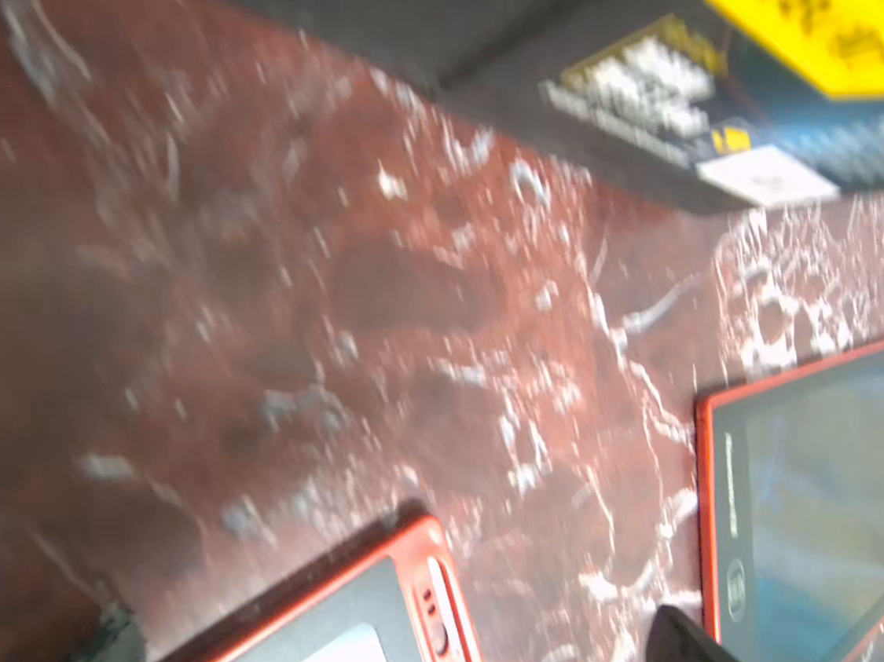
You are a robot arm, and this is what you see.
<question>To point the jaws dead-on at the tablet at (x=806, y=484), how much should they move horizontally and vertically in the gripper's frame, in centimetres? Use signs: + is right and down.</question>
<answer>(18.9, 8.0)</answer>
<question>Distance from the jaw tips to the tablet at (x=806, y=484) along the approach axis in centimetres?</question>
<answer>12.3</answer>
